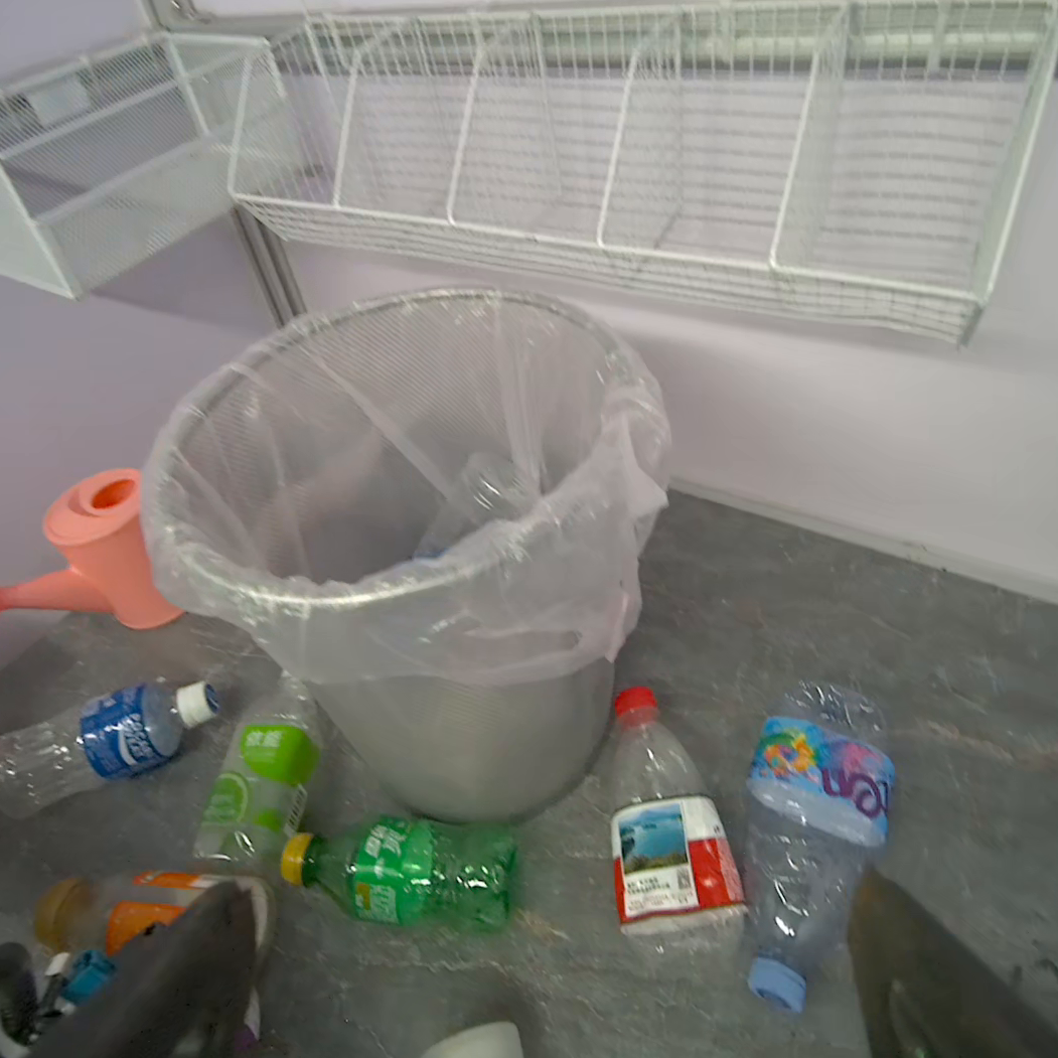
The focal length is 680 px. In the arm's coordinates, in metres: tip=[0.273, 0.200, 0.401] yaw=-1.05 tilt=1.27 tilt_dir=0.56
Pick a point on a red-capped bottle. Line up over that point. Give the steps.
Red-capped bottle: at (671, 851)
Spot straight below the gripper: below the picture
Offset right in the picture: about 0.038 m
Offset up in the picture: about 0.152 m
Picture right, in the arm's axes = (cos(yaw), sin(yaw)) = (cos(-1.05), sin(-1.05)) = (0.498, -0.867)
Picture up, in the arm's axes = (-sin(yaw), cos(yaw)) = (0.867, 0.498)
Move = offset right * picture right + offset up * picture up = 0.038 * (0.498, -0.867) + 0.152 * (0.867, 0.498) = (0.151, 0.043) m
New position = tip + move = (0.273, 0.200) + (0.151, 0.043) = (0.424, 0.243) m
Distance to move = sqrt(0.151^2 + 0.043^2) = 0.157 m
Lined up before moving (within 0.02 m)? 0.157 >= 0.02, so no
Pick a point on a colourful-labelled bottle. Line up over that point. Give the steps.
Colourful-labelled bottle: at (813, 788)
Spot straight below the gripper: below the picture
Offset right in the picture: about 0.133 m
Offset up in the picture: about 0.182 m
Picture right, in the arm's axes = (cos(yaw), sin(yaw)) = (cos(-1.05), sin(-1.05)) = (0.498, -0.867)
Picture up, in the arm's axes = (-sin(yaw), cos(yaw)) = (0.867, 0.498)
Move = offset right * picture right + offset up * picture up = 0.133 * (0.498, -0.867) + 0.182 * (0.867, 0.498) = (0.224, -0.025) m
New position = tip + move = (0.273, 0.200) + (0.224, -0.025) = (0.497, 0.175) m
Distance to move = sqrt(0.224^2 + (-0.025)^2) = 0.225 m
Lined up before moving (within 0.02 m)? 0.225 >= 0.02, so no
